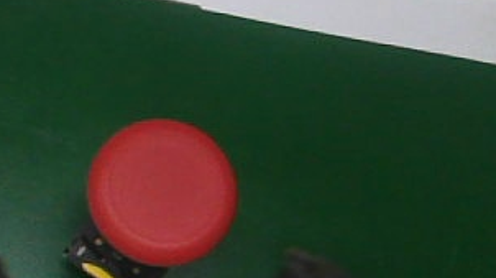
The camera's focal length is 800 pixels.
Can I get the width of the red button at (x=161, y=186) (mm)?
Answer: About 41 mm.
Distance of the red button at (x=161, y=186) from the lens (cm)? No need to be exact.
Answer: About 22 cm.
